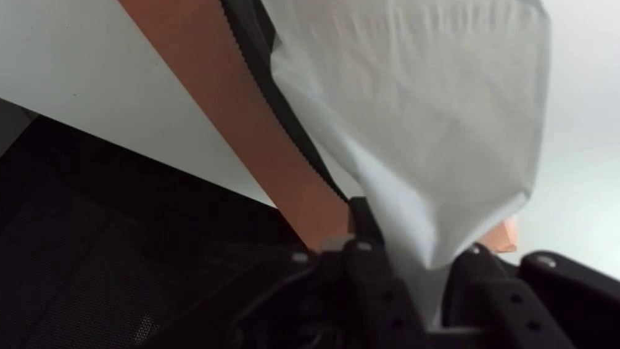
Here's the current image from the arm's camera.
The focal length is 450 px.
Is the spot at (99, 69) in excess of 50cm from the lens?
No.
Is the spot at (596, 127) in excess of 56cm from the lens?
No.
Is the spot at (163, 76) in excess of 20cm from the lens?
Yes.
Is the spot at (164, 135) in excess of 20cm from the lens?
Yes.
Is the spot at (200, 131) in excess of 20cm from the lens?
Yes.
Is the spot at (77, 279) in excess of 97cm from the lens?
No.
